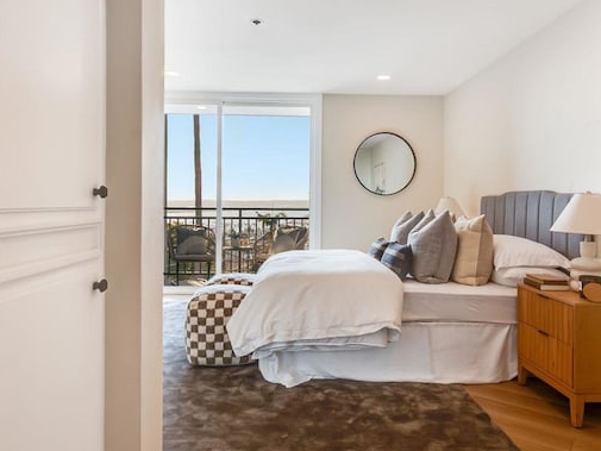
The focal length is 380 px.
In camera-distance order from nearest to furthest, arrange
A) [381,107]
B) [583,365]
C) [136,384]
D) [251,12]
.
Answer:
1. [136,384]
2. [583,365]
3. [251,12]
4. [381,107]

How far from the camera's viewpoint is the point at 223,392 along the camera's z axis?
2.33m

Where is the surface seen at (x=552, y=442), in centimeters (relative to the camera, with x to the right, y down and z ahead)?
(120, 103, 184)

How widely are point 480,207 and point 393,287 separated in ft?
6.94

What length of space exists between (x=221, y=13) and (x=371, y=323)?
2412 millimetres

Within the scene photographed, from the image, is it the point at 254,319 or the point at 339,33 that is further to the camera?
the point at 339,33

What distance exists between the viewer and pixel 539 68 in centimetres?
300

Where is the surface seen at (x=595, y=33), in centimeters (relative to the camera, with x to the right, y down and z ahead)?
(191, -124, 242)

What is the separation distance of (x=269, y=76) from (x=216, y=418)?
11.3ft

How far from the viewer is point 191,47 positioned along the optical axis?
343 cm

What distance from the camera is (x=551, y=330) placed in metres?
2.07

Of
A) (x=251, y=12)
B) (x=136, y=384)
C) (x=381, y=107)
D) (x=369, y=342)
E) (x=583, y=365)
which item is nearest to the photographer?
(x=136, y=384)

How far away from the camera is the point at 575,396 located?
1.93 metres

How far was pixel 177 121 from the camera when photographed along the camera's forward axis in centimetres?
545

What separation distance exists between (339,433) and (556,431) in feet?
3.56

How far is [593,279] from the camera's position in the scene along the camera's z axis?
6.58 feet

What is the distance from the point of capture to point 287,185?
5.65m

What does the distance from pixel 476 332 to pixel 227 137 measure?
3.95 meters

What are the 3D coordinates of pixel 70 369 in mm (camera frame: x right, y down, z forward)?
(-552, 345, 944)

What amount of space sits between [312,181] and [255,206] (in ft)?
3.90

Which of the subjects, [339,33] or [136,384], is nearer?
[136,384]

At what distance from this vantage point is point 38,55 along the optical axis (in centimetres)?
79

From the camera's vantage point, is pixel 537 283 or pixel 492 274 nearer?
pixel 537 283
